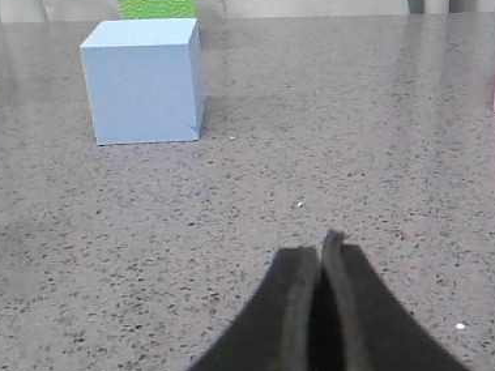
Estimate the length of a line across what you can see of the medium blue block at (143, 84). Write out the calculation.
Physical size: about 7.7 cm
Edge pixels: (140, 20), (146, 142)
Size in the image = sqrt((146 - 140)^2 + (142 - 20)^2) = 122 px
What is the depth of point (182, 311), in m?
0.244
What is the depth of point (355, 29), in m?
0.627
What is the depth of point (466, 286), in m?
0.253
